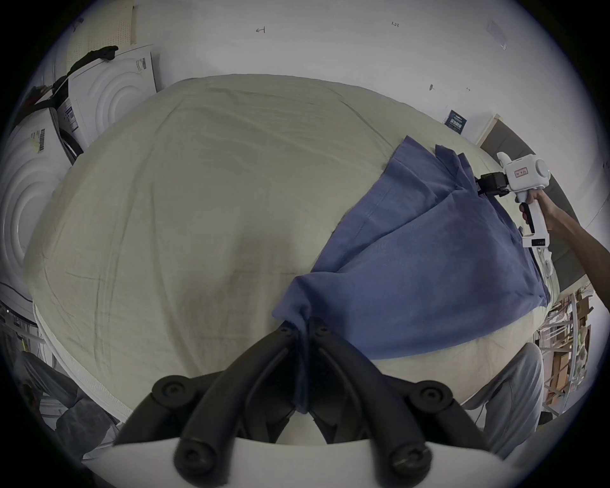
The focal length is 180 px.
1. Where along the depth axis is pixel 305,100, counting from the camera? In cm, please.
34.1 cm.
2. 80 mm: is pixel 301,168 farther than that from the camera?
yes
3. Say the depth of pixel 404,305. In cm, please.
About 13.6 cm from the camera.
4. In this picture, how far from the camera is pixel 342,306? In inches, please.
It's about 4.8 in away.
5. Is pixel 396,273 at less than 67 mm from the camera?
no
